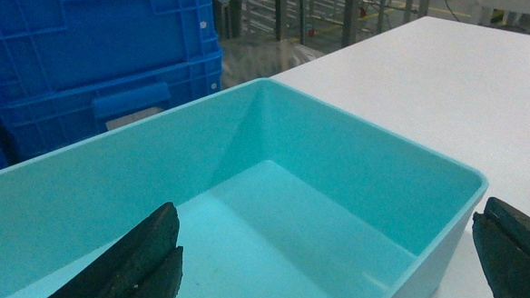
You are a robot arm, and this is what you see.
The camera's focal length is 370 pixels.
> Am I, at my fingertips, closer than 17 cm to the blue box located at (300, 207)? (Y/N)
N
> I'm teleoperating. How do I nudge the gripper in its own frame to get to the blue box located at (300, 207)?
left: 0.7 cm, then down: 17.9 cm, then forward: 19.1 cm
